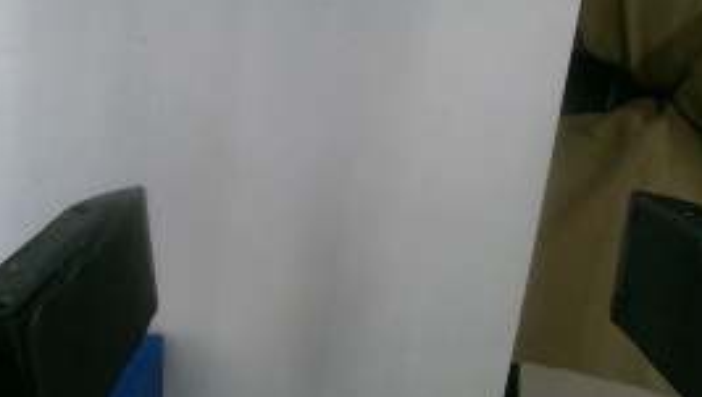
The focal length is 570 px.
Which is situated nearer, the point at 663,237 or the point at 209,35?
the point at 663,237

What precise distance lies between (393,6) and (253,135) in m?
0.067

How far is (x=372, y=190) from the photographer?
212mm

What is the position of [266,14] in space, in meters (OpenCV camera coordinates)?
(-0.030, -0.065, 0.197)

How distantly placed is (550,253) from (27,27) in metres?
0.270

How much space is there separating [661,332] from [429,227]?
5.21 inches

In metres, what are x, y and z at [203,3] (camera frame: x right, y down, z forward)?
(-0.052, -0.068, 0.196)

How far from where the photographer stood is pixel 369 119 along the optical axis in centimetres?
20.7

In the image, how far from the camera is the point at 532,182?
0.704 feet

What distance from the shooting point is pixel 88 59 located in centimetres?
19.7

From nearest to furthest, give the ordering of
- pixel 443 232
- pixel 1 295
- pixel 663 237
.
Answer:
pixel 1 295 → pixel 663 237 → pixel 443 232

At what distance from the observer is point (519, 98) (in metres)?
0.208

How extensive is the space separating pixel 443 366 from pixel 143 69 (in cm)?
15.9

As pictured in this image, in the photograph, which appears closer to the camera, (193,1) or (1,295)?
(1,295)

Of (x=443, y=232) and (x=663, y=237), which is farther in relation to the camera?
(x=443, y=232)

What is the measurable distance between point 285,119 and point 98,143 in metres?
0.068

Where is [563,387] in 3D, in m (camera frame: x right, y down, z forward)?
(0.270, 0.240, 0.744)

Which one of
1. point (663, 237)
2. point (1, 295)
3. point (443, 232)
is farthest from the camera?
point (443, 232)

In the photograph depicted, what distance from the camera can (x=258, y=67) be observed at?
0.201 meters

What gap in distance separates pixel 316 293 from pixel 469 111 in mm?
88

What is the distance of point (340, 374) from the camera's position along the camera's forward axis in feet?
0.739

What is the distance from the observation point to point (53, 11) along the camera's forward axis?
7.60 inches

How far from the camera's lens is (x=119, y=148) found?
20.4 centimetres
